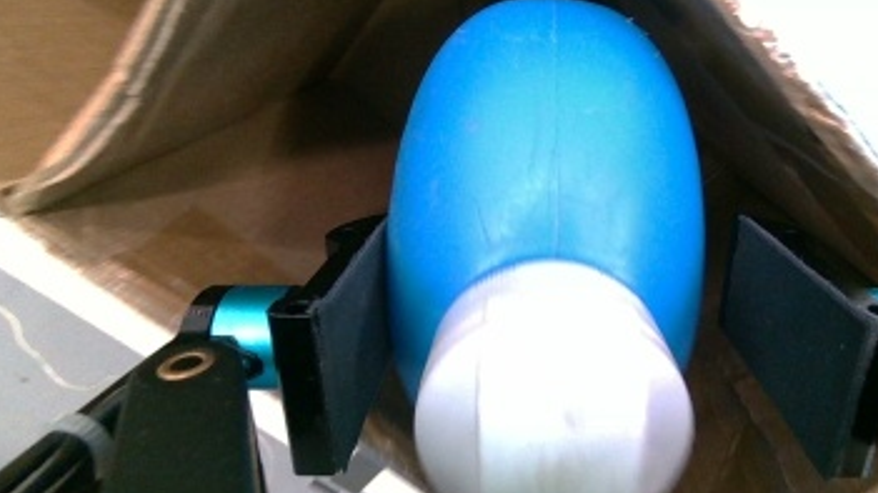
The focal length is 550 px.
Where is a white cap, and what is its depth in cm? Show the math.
Pixel: (554, 404)
Endpoints: (418, 400), (689, 400)
Size in the image = 689 - 418 = 271 px
Real size ~ 3.3 cm
Distance = focal length * real size / size in the image = 550 * 3.3 / 271 = 6.7 cm
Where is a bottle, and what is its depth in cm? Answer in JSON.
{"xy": [546, 221], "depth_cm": 8.0}
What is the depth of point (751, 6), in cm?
7.4
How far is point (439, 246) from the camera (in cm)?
8.4
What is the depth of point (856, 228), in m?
0.09
